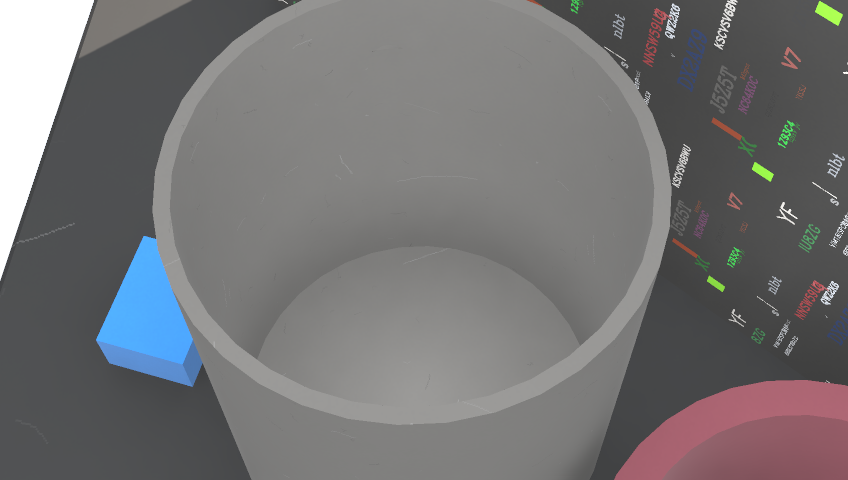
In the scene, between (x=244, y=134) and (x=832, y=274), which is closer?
(x=244, y=134)

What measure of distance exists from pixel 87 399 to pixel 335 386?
0.062 metres

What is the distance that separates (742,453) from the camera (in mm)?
286

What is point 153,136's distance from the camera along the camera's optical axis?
35.9 centimetres

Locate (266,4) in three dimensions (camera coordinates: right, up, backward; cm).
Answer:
(-4.7, 7.0, -38.0)

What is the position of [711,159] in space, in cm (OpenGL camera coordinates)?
(6.3, 1.8, -28.2)

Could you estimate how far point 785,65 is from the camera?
243mm

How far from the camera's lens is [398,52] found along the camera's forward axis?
0.263 m

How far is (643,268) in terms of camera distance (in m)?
0.217

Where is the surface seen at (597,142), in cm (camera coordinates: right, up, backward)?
(3.4, 1.9, -25.5)

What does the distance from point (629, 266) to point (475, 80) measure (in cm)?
5.1

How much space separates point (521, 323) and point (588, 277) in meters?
0.036

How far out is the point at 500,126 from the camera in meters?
0.279

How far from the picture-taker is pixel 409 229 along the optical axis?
1.077 feet

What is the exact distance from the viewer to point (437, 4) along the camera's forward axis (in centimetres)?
24.9

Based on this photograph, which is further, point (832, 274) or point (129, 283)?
point (129, 283)

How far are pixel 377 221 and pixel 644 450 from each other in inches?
3.72

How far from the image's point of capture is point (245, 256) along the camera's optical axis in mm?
288

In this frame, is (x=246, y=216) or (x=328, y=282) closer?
(x=246, y=216)

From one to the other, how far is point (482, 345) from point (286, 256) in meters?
0.054

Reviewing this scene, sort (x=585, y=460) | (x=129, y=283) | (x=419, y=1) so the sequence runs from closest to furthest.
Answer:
(x=419, y=1) → (x=585, y=460) → (x=129, y=283)

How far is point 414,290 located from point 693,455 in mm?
90

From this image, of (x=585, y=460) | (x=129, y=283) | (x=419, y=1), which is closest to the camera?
(x=419, y=1)
